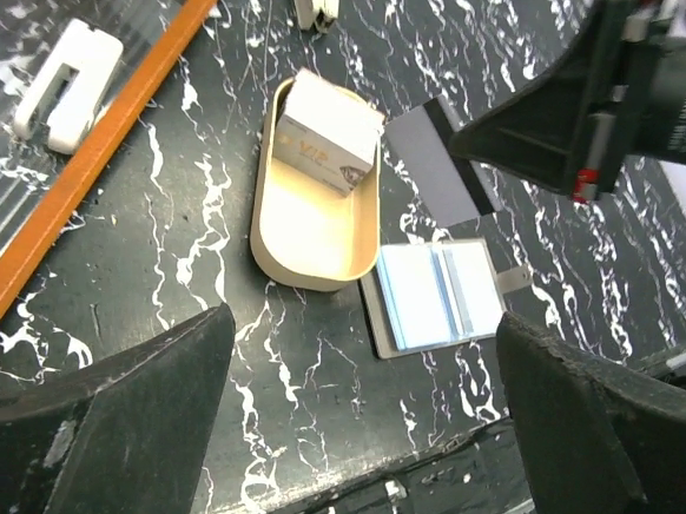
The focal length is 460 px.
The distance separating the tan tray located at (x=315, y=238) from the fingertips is 26.2 cm.
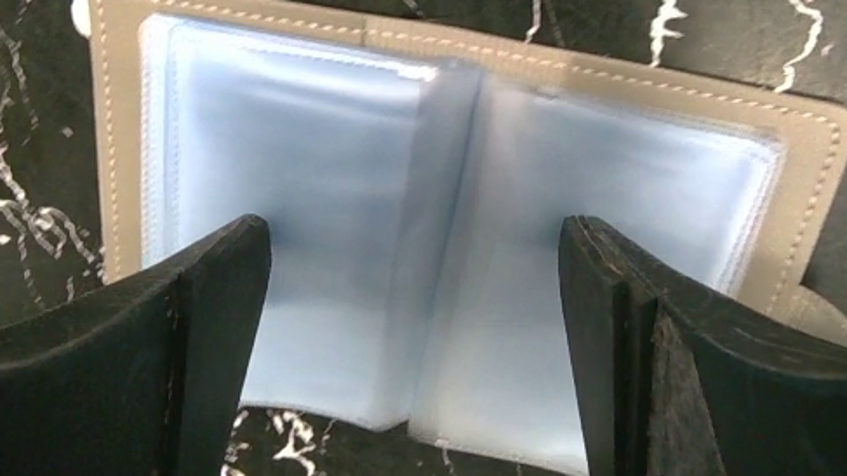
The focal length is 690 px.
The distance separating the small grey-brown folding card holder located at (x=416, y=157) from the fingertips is 1.6 cm.
